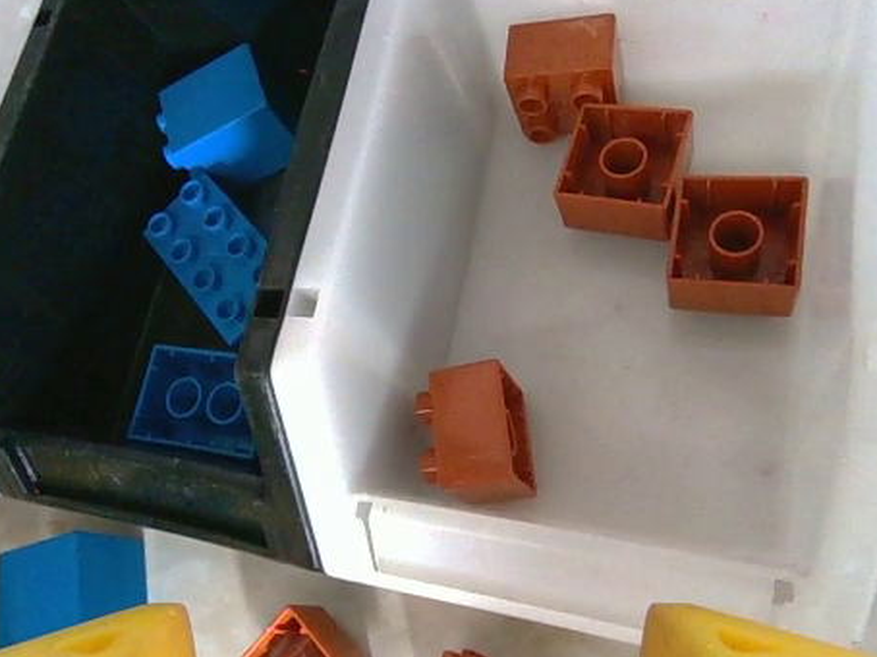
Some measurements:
**Question:** 2 cm of clearance, enough for the blue lego located at (217, 120)? Write 1 for yes and 0 for no.
**Answer:** 0

